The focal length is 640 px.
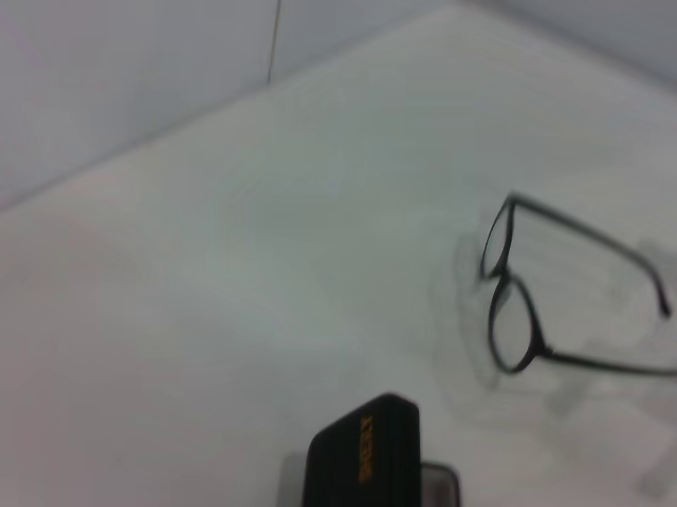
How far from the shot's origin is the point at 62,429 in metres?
0.332

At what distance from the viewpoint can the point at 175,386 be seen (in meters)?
0.362

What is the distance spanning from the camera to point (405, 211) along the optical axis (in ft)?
1.683

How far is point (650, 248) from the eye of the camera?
542mm

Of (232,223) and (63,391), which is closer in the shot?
(63,391)

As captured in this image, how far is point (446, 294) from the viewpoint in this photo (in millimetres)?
457

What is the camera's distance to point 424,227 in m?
0.504

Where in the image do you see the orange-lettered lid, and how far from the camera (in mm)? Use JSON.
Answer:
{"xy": [365, 455], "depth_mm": 287}

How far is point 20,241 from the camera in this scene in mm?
411

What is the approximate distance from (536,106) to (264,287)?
40.7cm

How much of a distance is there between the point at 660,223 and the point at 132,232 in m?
0.445

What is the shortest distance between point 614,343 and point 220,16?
14.84 inches

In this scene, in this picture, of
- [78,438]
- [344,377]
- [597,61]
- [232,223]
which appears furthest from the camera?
[597,61]

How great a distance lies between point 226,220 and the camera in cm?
46.4

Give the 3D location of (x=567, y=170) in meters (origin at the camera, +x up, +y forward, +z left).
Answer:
(0.081, 0.604, -0.219)

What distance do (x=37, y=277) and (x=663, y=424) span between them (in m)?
0.401

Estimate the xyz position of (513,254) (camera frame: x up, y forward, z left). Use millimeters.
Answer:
(2, 502, -141)

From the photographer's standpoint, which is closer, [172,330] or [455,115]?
[172,330]
